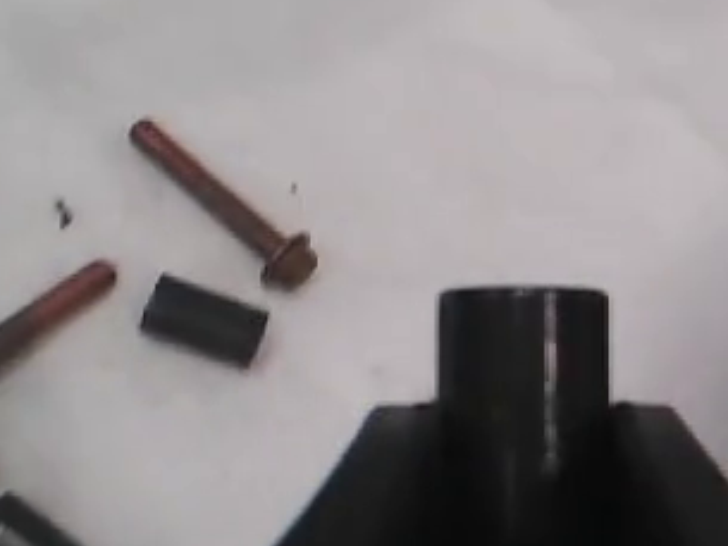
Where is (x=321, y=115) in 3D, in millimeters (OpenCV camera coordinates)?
(-15, -55, 412)

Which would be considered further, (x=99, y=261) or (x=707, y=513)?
(x=99, y=261)

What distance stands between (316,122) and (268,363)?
9.4 centimetres

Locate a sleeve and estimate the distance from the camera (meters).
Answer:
[523, 375], 0.107 meters

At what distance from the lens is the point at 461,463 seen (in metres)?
0.11

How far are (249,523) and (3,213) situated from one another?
0.377ft

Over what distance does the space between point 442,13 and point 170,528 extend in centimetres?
22.7

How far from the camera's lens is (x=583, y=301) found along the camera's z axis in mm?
110

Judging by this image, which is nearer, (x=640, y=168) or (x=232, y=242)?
(x=232, y=242)

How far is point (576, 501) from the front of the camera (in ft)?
0.35

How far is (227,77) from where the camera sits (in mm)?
409

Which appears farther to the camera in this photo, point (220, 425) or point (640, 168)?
point (640, 168)

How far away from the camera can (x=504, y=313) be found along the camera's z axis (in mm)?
109

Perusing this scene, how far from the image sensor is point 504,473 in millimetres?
107

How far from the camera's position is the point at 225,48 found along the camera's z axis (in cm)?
41.4

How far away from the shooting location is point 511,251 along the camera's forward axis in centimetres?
41.0

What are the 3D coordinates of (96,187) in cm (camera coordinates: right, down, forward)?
(-8.1, -2.7, 37.2)
